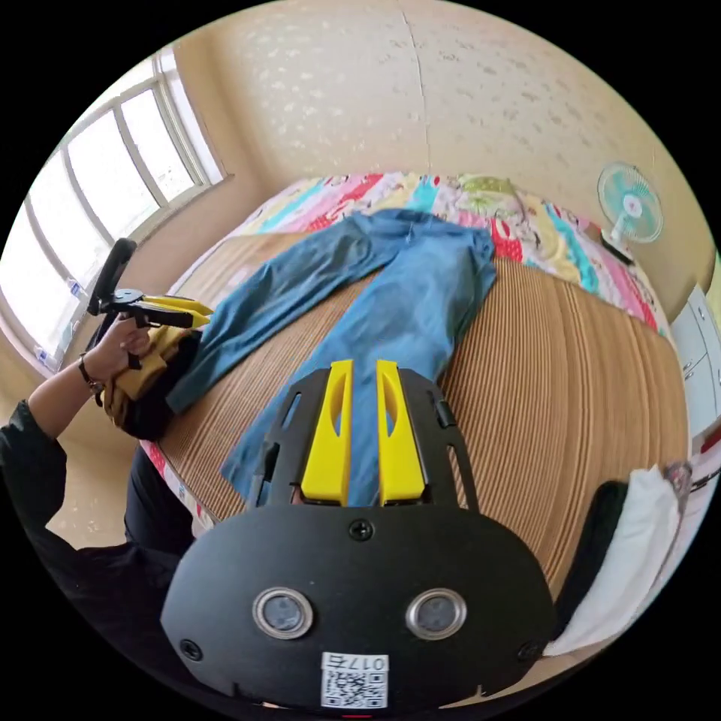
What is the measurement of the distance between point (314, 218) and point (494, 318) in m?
0.744

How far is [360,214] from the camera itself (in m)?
0.600

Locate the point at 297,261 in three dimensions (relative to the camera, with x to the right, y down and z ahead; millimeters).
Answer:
(-171, -281, 500)

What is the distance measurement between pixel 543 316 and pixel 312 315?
50.3cm

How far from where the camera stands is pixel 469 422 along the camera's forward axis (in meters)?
0.285

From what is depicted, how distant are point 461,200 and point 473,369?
0.773 meters

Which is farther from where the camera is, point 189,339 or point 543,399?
point 189,339

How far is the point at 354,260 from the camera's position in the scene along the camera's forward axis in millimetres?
480

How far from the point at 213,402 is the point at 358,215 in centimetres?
68.7

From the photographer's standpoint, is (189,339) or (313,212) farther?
(313,212)

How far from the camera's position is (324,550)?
39 millimetres

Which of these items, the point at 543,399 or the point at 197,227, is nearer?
the point at 543,399

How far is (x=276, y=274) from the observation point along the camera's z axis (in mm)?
489

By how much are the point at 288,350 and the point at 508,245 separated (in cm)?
67.1

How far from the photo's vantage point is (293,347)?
404 millimetres

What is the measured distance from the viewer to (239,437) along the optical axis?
0.323 meters

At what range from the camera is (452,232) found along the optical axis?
19.60 inches

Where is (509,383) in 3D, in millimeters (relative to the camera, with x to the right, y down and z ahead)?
(244, 24, 300)

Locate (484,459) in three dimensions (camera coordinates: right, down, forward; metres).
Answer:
(0.174, 0.130, 0.258)

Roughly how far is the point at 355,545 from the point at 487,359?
1.199ft

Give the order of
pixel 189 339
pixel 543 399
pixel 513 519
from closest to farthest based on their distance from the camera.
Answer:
pixel 513 519 < pixel 543 399 < pixel 189 339

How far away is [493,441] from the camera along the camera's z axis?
26.6 cm

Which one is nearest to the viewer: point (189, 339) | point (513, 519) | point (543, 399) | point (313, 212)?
point (513, 519)
